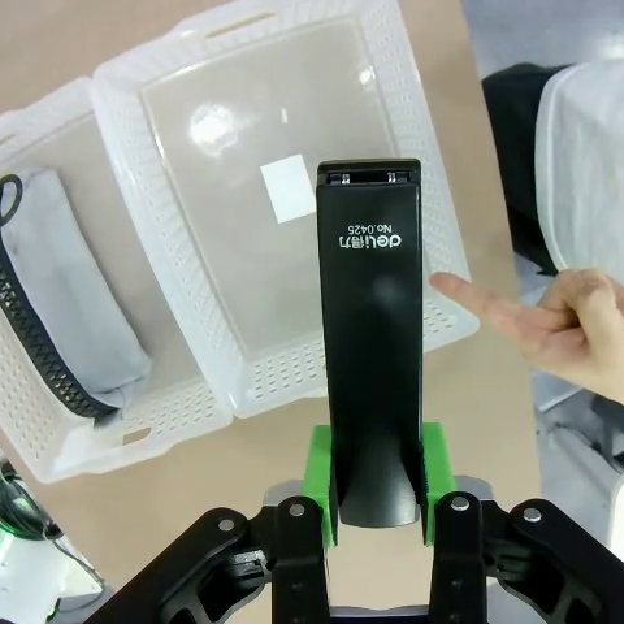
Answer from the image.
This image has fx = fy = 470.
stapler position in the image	column 372, row 326
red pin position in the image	can't see any red pin
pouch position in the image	column 70, row 293
